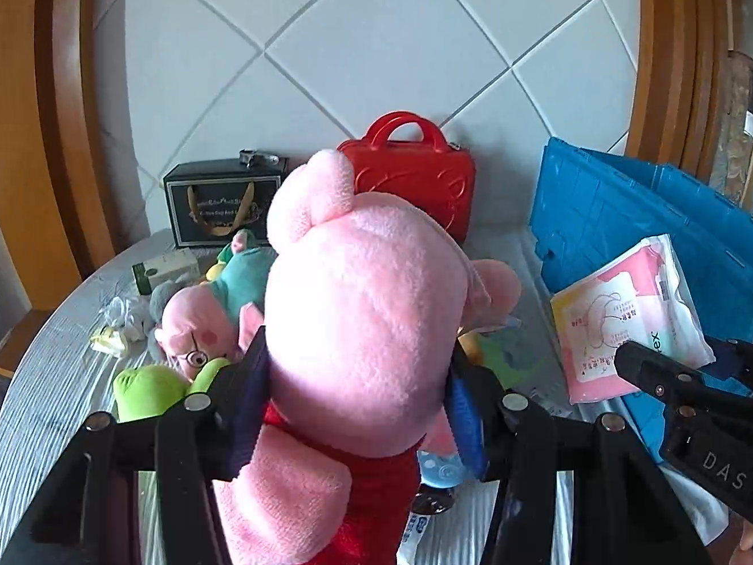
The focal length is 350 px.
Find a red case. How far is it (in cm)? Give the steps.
Pixel: (431, 171)
Endpoints: (356, 139), (472, 195)
Size in pixels = √((472 - 356)² + (195 - 139)²) = 129 px
True size ≈ 26.2 cm
Depth = focal length · true size / size in pixels = 350 · 26.2 / 129 = 71.1 cm
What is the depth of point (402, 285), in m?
0.09
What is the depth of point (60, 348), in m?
0.44
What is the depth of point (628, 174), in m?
0.60
